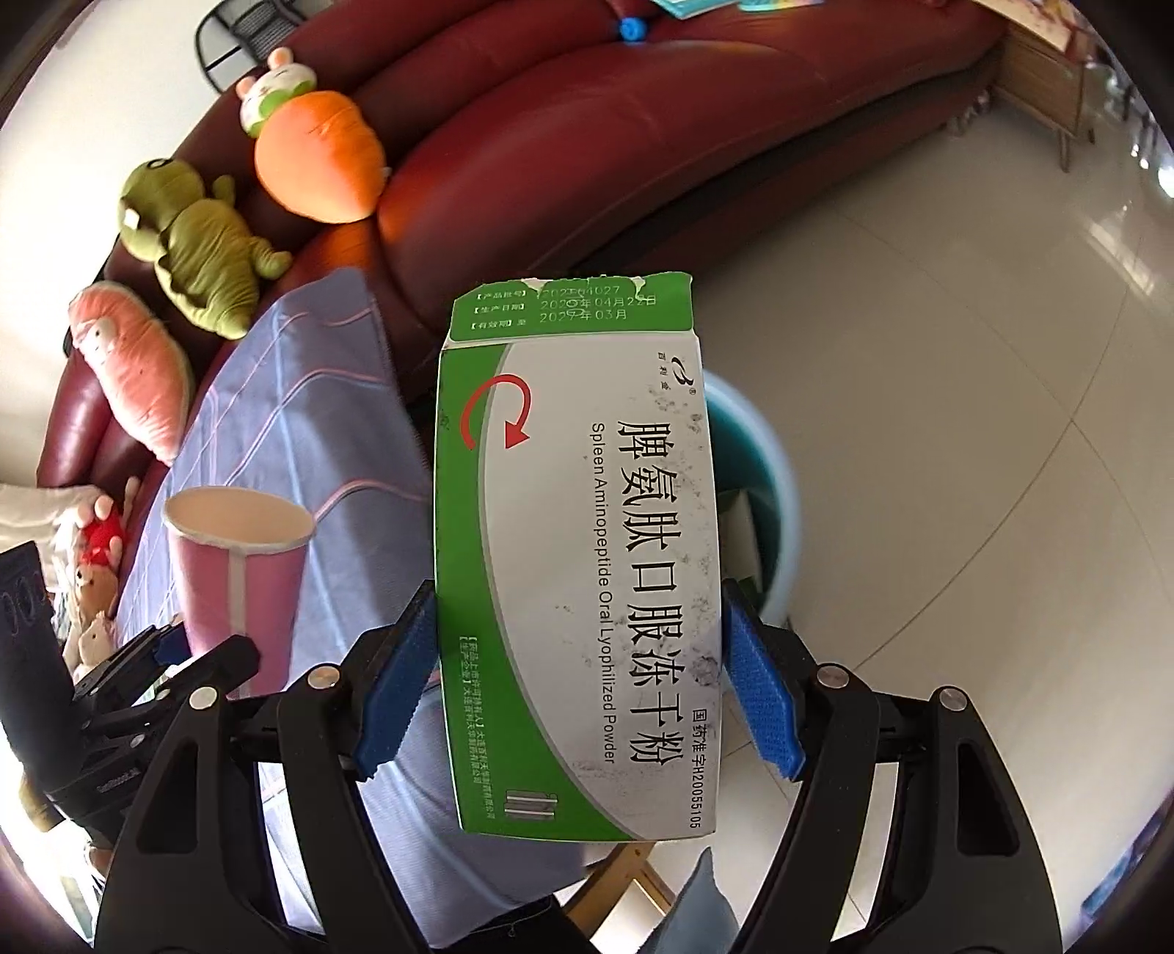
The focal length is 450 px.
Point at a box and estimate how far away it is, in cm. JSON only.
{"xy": [580, 601], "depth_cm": 10.5}
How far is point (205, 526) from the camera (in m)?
0.14
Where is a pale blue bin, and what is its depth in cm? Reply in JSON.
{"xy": [752, 461], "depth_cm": 26.1}
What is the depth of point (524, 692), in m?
0.10
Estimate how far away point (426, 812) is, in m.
0.18
